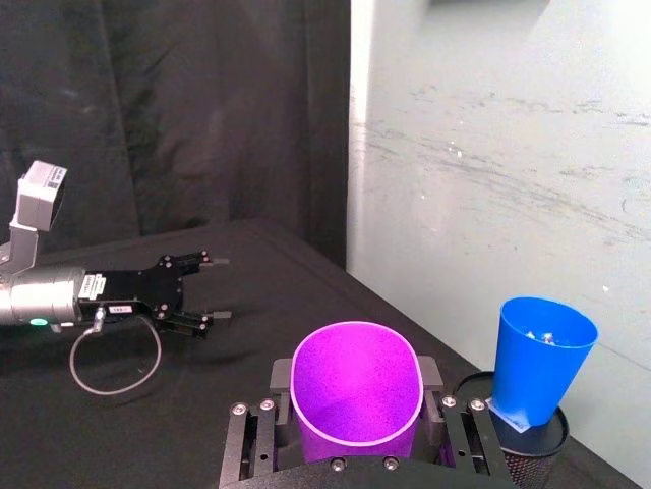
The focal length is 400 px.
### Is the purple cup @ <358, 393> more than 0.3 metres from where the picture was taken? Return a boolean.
false

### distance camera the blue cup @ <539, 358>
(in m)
approximately 0.268 metres

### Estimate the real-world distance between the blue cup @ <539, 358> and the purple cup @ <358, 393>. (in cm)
approximately 16.1 centimetres

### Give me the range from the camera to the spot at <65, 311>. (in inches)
approximately 15.3 inches

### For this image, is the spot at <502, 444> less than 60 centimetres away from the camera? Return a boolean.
true

